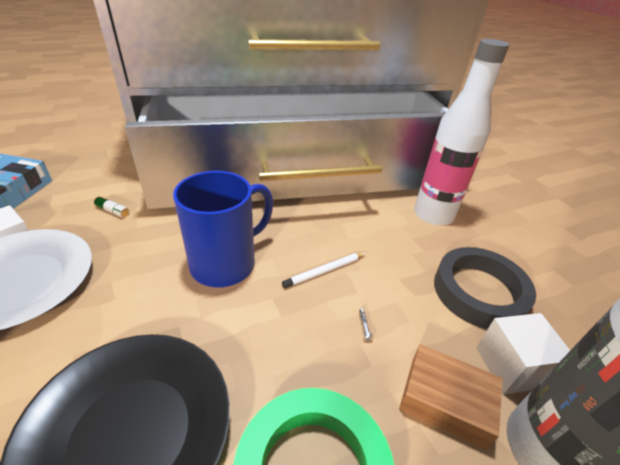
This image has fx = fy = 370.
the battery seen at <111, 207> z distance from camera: 19.2 inches
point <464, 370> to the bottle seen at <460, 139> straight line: 10.4 inches
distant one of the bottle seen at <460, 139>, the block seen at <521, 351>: The bottle
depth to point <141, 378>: 12.7 inches
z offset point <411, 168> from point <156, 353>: 8.2 inches
